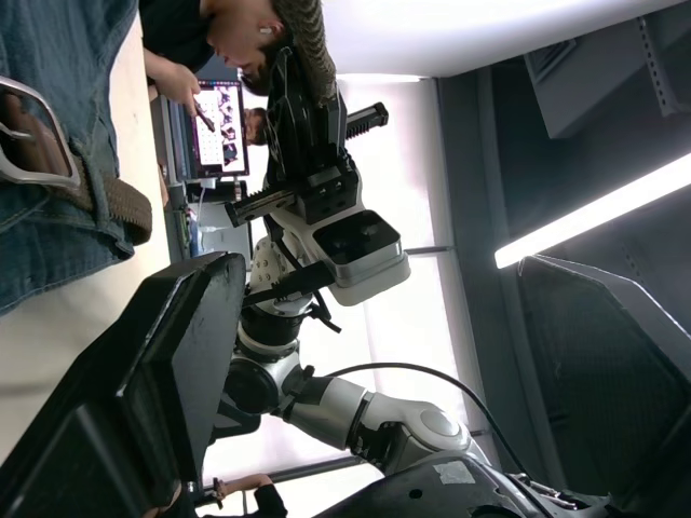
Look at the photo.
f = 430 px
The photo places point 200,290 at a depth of seven centimetres.
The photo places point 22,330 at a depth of seventeen centimetres.
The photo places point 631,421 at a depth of seven centimetres.
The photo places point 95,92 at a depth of twenty-seven centimetres.
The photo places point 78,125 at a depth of twenty-three centimetres.
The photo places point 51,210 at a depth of eighteen centimetres.
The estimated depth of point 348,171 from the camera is twenty-four centimetres.
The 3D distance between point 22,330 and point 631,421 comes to twenty-one centimetres.
